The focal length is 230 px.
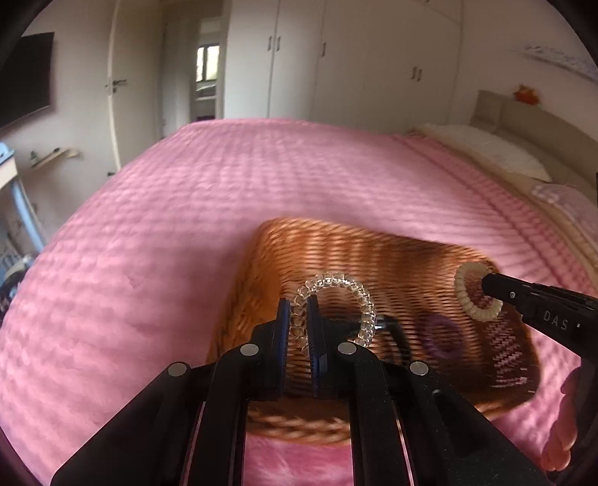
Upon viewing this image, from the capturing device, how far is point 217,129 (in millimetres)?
825

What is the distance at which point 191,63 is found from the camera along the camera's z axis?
7.897 feet

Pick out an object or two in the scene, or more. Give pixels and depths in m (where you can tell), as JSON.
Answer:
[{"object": "clear spiral hair tie", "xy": [352, 288]}, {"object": "cream tie", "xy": [467, 302]}, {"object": "purple hair tie", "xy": [445, 337]}, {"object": "pink plush bedspread", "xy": [185, 208], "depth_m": 0.334}, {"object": "wicker basket", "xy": [336, 242], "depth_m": 0.232}]

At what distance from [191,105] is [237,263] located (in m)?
3.856

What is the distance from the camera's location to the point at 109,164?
4.623 feet

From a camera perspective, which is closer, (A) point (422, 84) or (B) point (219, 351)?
(B) point (219, 351)

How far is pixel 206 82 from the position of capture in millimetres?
3096

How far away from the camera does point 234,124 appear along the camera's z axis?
910 millimetres

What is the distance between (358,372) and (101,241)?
369mm

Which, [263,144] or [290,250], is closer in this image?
[290,250]

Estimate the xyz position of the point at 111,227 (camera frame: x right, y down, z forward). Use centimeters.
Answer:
(-29.7, -2.6, 28.1)

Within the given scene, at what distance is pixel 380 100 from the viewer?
1642mm

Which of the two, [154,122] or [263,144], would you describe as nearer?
[263,144]

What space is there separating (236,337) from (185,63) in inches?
152.69

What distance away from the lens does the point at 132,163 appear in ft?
1.674

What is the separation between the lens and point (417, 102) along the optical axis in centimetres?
164.5

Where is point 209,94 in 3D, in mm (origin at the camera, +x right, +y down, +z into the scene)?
(-1574, -2639, 3299)

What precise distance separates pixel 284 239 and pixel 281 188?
0.214 meters
